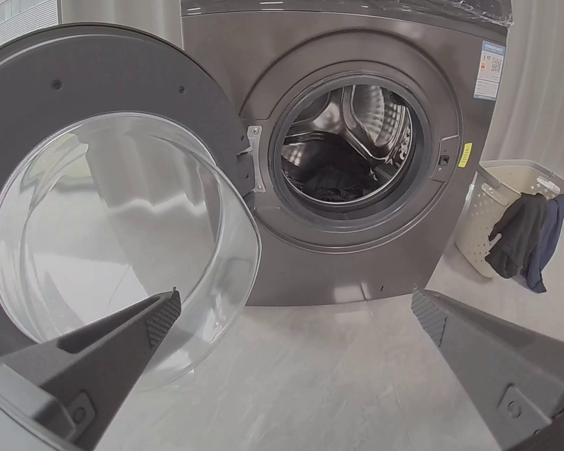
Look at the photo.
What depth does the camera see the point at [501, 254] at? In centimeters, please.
Relative to the camera, the point at [501, 254] sits at a depth of 58 cm.

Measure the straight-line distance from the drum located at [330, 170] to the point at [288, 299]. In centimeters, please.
The direct distance between the drum located at [330, 170] and the point at [288, 299] works out to 38 cm.

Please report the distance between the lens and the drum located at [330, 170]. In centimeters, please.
Looking through the camera, the drum located at [330, 170] is about 69 cm away.

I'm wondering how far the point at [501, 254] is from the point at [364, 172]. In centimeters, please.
The estimated distance from the point at [501, 254] to the point at [364, 172] is 49 cm.

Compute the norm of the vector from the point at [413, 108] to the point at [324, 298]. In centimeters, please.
The vector from the point at [413, 108] to the point at [324, 298] has a length of 53 cm.

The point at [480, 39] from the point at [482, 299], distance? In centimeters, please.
The distance of the point at [480, 39] from the point at [482, 299] is about 77 cm.

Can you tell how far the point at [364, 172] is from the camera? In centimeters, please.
Looking through the camera, the point at [364, 172] is about 71 cm away.

